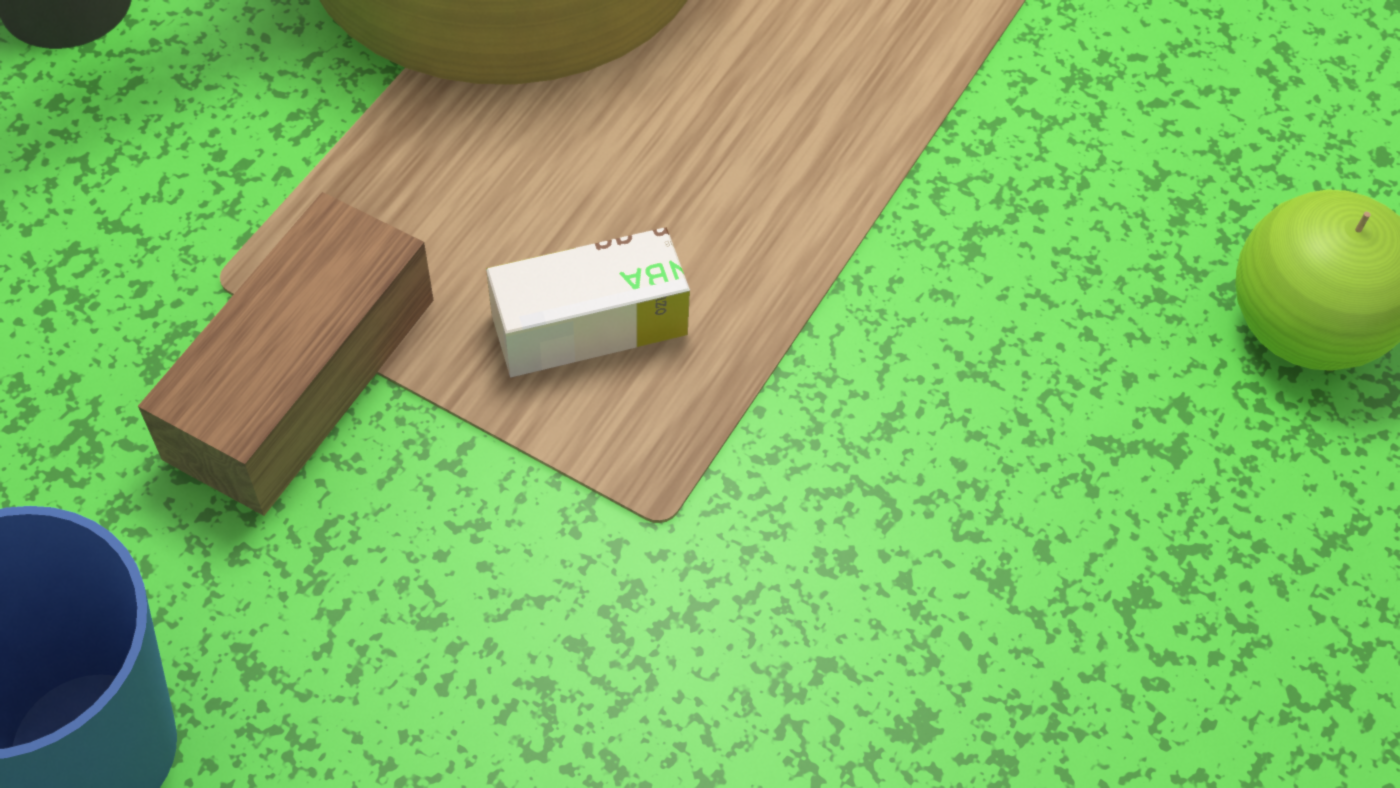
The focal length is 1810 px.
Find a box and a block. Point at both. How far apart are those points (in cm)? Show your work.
Box: at (588, 301), depth ≈ 71.1 cm
Block: at (289, 353), depth ≈ 68.6 cm
Difference in the image plane ≈ 11.4 cm
Depth difference = 71.1 - 68.6 = 2.5 cm
Distance = sqrt(difference in the image plane^2 + depth difference^2) = sqrt(11.4^2 + 2.5^2) = 11.7 cm
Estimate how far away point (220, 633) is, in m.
0.671
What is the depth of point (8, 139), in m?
0.790
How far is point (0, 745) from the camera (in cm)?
63.2
